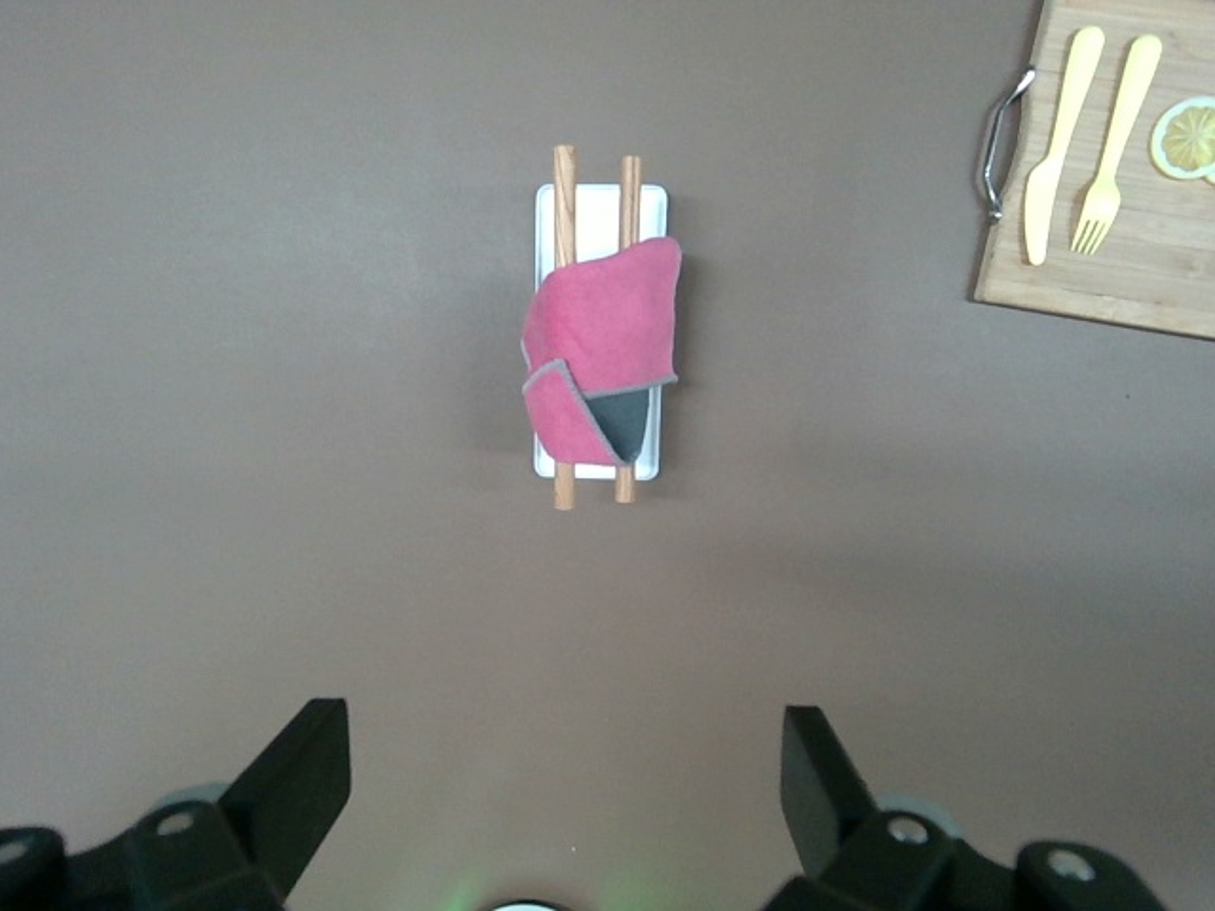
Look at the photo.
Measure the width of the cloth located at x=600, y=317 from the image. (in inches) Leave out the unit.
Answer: 4.3
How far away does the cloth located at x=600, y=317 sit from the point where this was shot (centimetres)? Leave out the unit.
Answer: 49.4
